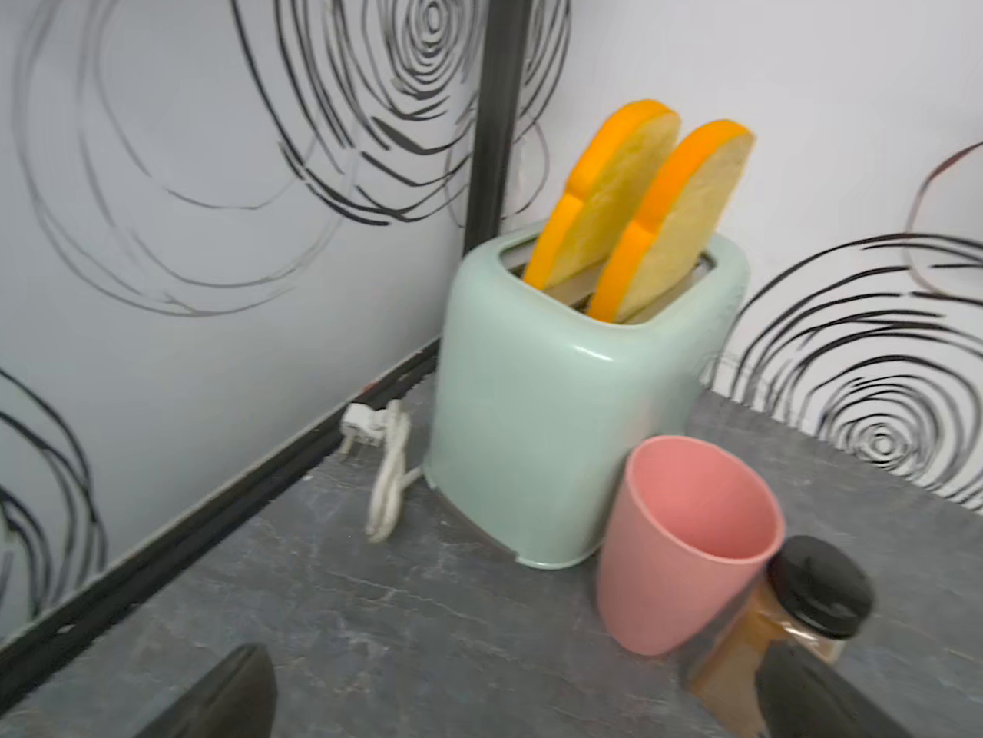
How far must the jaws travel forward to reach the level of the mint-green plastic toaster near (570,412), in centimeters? 15.8 centimeters
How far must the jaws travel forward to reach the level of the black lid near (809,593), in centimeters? 10.1 centimeters
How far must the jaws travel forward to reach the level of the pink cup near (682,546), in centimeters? 11.4 centimeters
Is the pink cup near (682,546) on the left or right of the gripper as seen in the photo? right
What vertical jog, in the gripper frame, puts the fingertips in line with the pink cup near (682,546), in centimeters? down by 7.2 centimeters
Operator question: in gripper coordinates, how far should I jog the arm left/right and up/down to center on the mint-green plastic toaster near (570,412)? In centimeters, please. right by 2.7 centimeters, down by 3.3 centimeters
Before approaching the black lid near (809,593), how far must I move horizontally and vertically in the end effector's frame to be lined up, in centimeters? right by 12.8 centimeters, down by 8.5 centimeters
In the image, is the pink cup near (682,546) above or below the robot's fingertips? above
